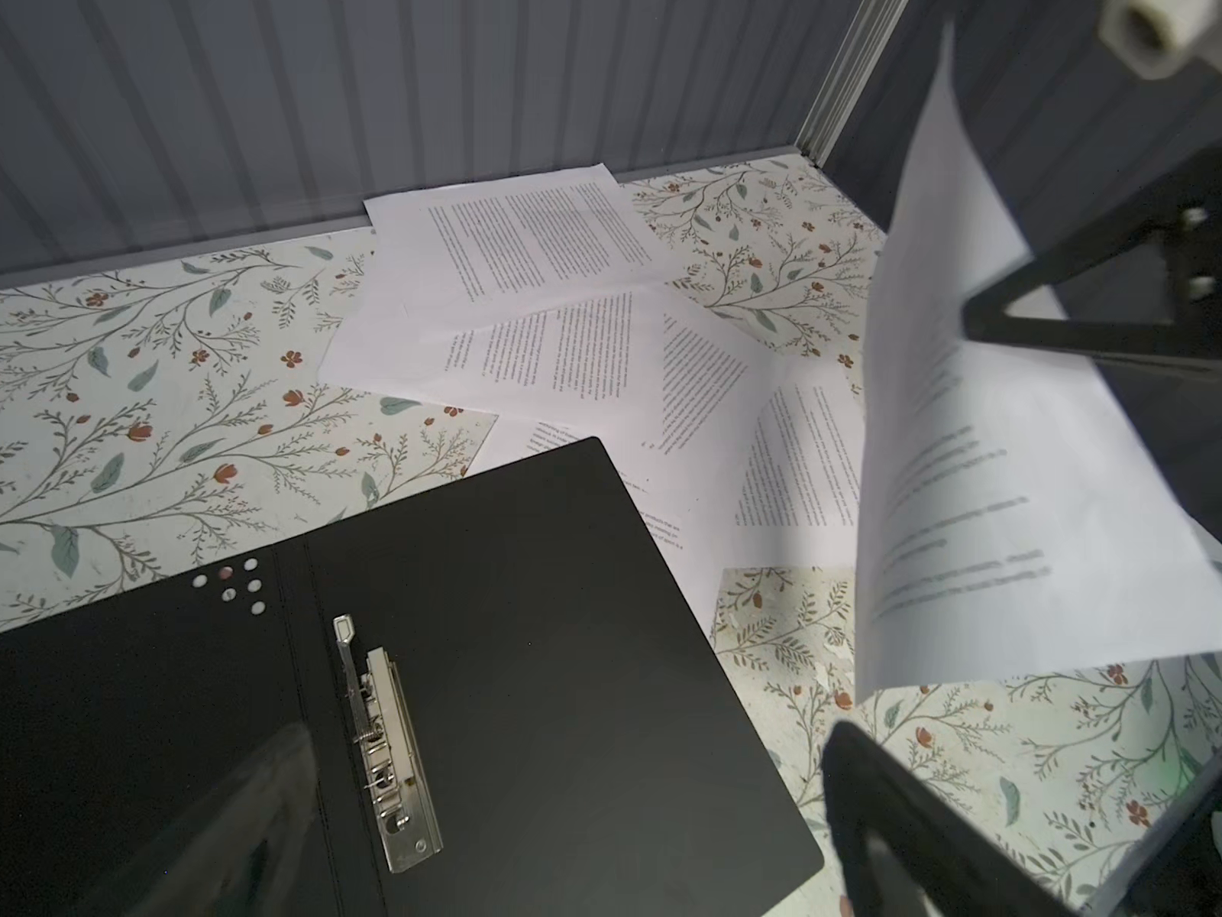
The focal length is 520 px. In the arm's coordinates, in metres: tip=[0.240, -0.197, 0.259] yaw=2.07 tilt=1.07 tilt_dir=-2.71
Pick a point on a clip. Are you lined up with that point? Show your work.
Clip: pixel (389, 746)
Spot straight below the gripper: (512, 811)
Error right in the image ≈ -0.071 m
Error up in the image ≈ 0.028 m
Image right, in the arm's axes = (cos(yaw), sin(yaw)) = (cos(2.07), sin(2.07)) = (-0.479, 0.878)
Image up, in the arm's axes = (-sin(yaw), cos(yaw)) = (-0.878, -0.479)
Move = error right × image right + error up × image up = -0.071 × (-0.479, 0.878) + 0.028 × (-0.878, -0.479) = (0.009, -0.076) m
Target = tip + move = (0.240, -0.197) + (0.009, -0.076) = (0.249, -0.273) m
Distance to move = √(0.009² + (-0.076)²) = 0.077 m
Lined up (within 0.02 m)? 0.077 ≥ 0.02, so no
